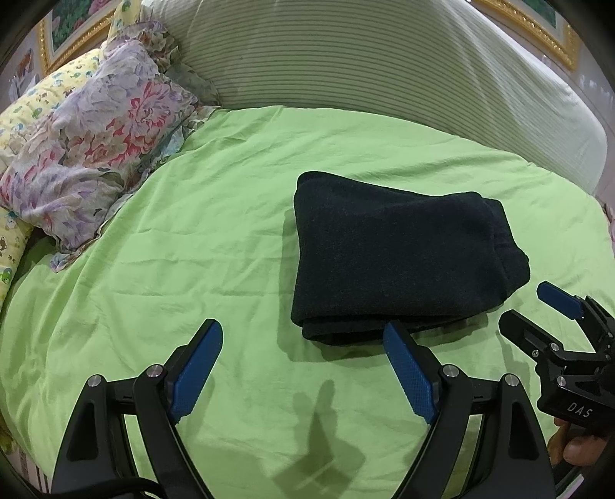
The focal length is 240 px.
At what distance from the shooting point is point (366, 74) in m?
0.323

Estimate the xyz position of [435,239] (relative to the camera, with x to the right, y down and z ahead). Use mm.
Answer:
(111, -15, 180)

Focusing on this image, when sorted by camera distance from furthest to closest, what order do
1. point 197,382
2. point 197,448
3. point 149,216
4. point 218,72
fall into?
1. point 218,72
2. point 149,216
3. point 197,448
4. point 197,382

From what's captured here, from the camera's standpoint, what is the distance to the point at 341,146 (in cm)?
33.8

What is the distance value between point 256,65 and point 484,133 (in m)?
0.492

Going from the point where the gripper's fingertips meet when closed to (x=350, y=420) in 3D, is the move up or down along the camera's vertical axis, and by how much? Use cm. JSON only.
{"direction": "down", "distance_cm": 9.6}

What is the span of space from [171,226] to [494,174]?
550 millimetres

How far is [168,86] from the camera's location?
11.89 inches

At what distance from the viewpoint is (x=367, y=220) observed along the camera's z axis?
0.610 ft

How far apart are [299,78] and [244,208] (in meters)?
0.301

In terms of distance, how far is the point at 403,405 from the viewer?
0.158 m

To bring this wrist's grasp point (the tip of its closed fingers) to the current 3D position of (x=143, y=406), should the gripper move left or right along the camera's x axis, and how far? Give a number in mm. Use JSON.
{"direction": "left", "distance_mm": 53}

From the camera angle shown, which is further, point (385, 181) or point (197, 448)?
point (385, 181)

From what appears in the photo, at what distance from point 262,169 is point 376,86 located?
10.53 inches

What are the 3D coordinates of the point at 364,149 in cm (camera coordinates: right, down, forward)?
(9.2, -16.8, 33.0)

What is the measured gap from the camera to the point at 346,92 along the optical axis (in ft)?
1.202

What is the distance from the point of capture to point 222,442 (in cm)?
14.2

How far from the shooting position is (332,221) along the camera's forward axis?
0.190m

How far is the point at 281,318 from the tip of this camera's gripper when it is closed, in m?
0.081

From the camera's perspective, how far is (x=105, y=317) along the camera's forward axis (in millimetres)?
187

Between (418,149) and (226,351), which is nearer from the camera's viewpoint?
(226,351)

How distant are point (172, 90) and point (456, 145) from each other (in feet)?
1.810

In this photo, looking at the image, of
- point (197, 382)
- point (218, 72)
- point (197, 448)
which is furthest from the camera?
point (218, 72)

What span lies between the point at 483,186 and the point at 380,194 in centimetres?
25.7

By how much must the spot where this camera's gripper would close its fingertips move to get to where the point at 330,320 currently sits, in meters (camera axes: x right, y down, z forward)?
(0.018, 0.008, 0.026)

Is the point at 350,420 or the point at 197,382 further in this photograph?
the point at 350,420

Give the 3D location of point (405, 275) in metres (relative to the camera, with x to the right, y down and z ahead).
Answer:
(0.074, 0.013, 0.164)
